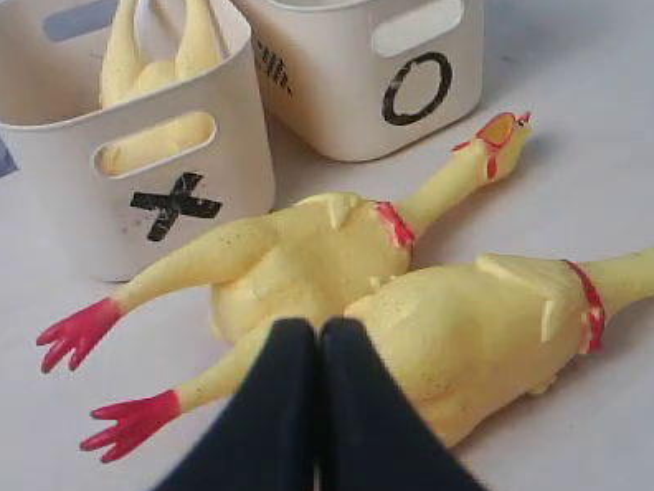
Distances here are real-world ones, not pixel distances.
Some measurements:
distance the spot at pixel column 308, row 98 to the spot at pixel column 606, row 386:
290 mm
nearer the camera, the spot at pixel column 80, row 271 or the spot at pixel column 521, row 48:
the spot at pixel column 80, row 271
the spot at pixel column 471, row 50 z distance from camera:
621 mm
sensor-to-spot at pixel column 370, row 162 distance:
637 mm
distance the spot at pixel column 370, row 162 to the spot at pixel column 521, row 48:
207 mm
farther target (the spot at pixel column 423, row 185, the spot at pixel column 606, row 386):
the spot at pixel column 423, row 185
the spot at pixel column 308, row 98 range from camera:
604 mm
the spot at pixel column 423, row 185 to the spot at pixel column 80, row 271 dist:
252 mm
